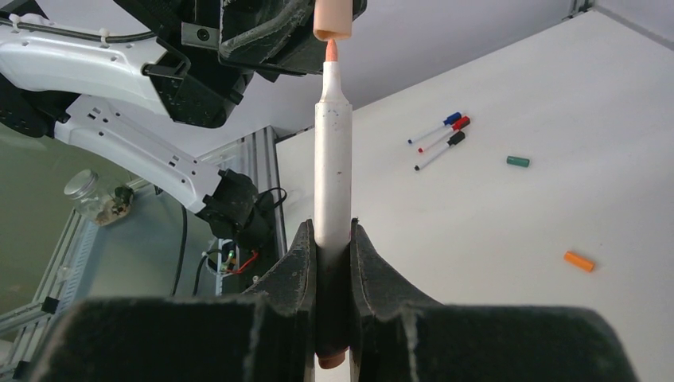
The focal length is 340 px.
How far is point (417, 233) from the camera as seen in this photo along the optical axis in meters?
0.511

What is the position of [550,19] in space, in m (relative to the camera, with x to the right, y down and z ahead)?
(0.469, -0.378, 0.744)

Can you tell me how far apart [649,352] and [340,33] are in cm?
44.1

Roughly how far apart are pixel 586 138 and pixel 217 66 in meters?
0.524

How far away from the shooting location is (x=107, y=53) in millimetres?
305

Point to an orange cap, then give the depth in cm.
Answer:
[579, 261], 40.4 cm

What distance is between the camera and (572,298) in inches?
15.33

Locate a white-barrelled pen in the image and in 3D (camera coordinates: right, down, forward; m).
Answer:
[333,144], at (-0.001, -0.015, 0.109)

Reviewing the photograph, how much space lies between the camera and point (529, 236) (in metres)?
0.449

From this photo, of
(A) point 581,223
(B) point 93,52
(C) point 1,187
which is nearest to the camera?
(B) point 93,52

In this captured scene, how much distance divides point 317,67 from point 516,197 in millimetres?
417

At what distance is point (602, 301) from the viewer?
0.378m

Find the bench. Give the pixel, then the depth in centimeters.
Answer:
(477, 216), 49.3 centimeters

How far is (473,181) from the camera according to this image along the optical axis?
531 mm

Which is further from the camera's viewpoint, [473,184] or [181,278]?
[181,278]

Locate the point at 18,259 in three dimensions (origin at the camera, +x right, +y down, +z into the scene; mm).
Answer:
(-1233, 266, 1325)

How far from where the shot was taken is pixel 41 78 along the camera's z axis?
33.4cm

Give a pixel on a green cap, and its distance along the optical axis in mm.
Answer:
(518, 161), 517 mm

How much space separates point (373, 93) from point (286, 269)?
759 mm

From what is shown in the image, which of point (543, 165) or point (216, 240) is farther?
point (216, 240)

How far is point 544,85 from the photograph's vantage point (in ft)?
1.959
